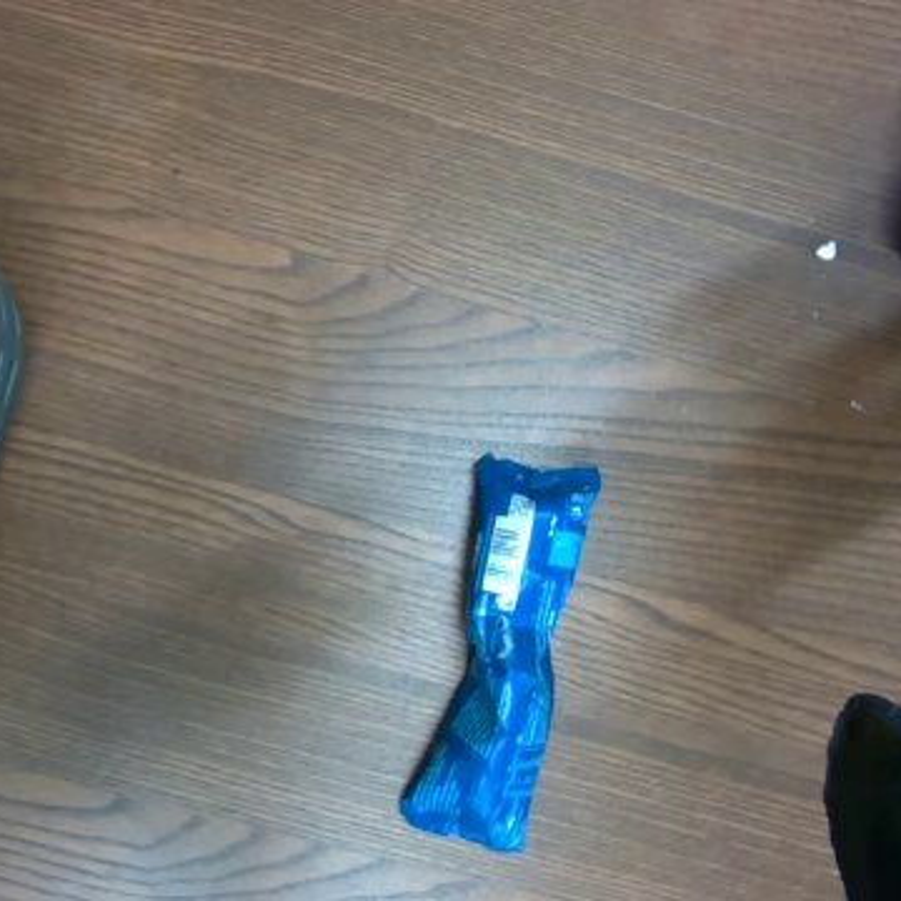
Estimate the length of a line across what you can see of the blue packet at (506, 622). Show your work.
Real size: about 18.0 cm
Edge pixels: (461, 837), (538, 472)
Size in the image = sqrt((538 - 461)^2 + (837 - 472)^2) = 373 px
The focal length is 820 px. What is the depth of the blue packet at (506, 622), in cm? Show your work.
Distance = focal length * real size / size in the image = 820 * 18.0 / 373 = 39.6 cm
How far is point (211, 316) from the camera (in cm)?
41.2
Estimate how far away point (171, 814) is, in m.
0.399
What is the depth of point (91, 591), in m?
0.401
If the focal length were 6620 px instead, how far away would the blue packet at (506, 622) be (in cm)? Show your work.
Distance = focal length * real size / size in the image = 6620 * 18.0 / 373 = 319.5 cm
